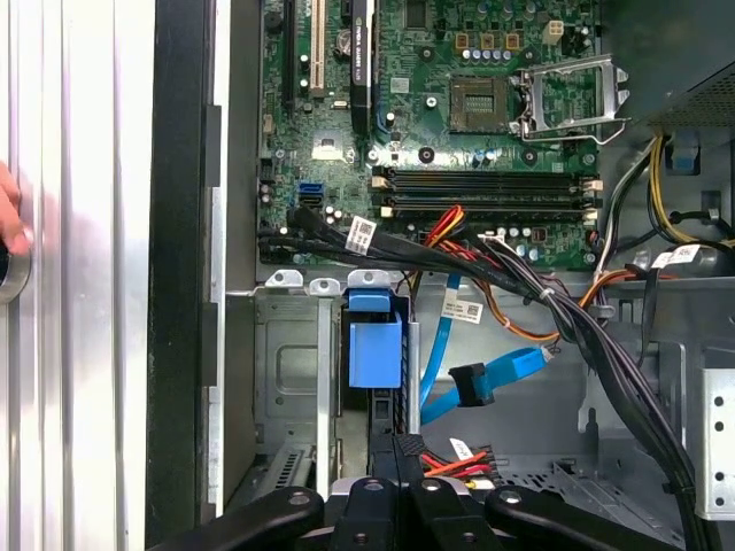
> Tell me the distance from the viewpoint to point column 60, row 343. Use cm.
It's roughly 34.1 cm from the lens.
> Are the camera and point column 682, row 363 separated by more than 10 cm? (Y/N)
Y.
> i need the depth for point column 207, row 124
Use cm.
It's 17.3 cm away.
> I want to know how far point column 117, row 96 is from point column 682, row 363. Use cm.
Best guess: 41.6 cm.
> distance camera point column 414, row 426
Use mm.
Approximately 194 mm.
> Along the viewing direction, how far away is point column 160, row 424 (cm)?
The depth is 16.6 cm.
